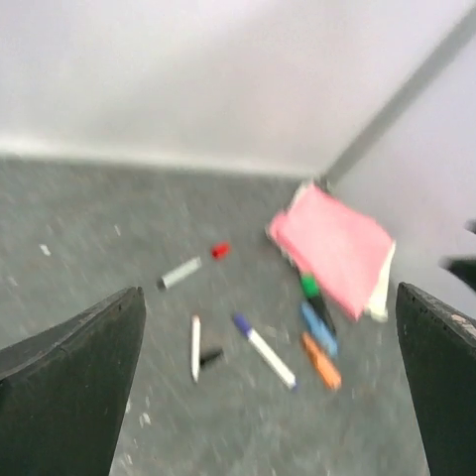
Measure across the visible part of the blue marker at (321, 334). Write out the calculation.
True size ≈ 8.8 cm
Endpoints: (301, 306), (336, 354)
Size in the image = √((336 - 301)² + (354 - 306)²) = 59 px
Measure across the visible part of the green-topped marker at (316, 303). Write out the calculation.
True size ≈ 10.5 cm
Endpoints: (303, 274), (330, 333)
Size in the image = √((330 - 303)² + (333 - 274)²) = 65 px
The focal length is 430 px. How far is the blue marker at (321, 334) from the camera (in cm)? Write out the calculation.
Distance from the camera = focal length · true size / size in the image = 430 · 8.8 / 59 = 64.1 cm
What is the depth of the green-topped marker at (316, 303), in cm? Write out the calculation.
Distance from the camera = focal length · true size / size in the image = 430 · 10.5 / 65 = 69.5 cm
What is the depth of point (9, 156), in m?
0.55
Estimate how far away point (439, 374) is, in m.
0.11
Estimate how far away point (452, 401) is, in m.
0.10
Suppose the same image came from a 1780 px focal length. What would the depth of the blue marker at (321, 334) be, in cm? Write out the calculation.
Distance from the camera = focal length · true size / size in the image = 1780 · 8.8 / 59 = 265.5 cm
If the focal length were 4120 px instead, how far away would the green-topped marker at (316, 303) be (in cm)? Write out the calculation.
Distance from the camera = focal length · true size / size in the image = 4120 · 10.5 / 65 = 665.5 cm
